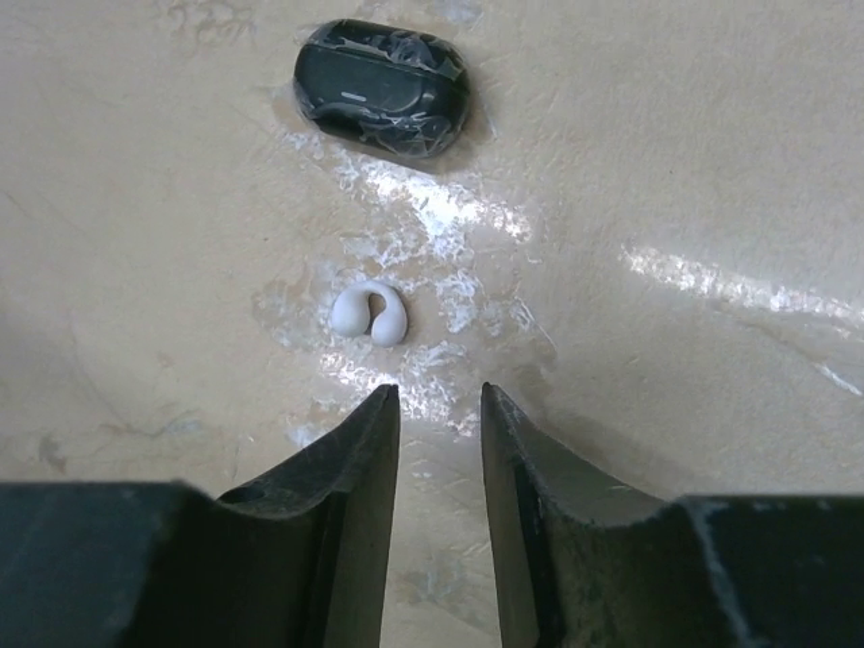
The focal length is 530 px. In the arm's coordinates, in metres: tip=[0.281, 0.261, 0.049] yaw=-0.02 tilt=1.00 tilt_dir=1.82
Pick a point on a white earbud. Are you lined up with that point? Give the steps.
White earbud: at (348, 317)
Where the gripper would land if it went straight down: (480, 390)
Error right in the image ≈ -0.048 m
Error up in the image ≈ 0.026 m
Image right, in the arm's axes = (cos(yaw), sin(yaw)) = (cos(-0.02), sin(-0.02)) = (1.000, -0.020)
Image up, in the arm's axes = (-sin(yaw), cos(yaw)) = (0.020, 1.000)
Move = error right × image right + error up × image up = -0.048 × (1.000, -0.020) + 0.026 × (0.020, 1.000) = (-0.047, 0.027) m
Target = tip + move = (0.281, 0.261) + (-0.047, 0.027) = (0.234, 0.288) m
Length of the move = √((-0.047)² + 0.027²) = 0.054 m
Lined up (within 0.02 m)? 0.054 ≥ 0.02, so no
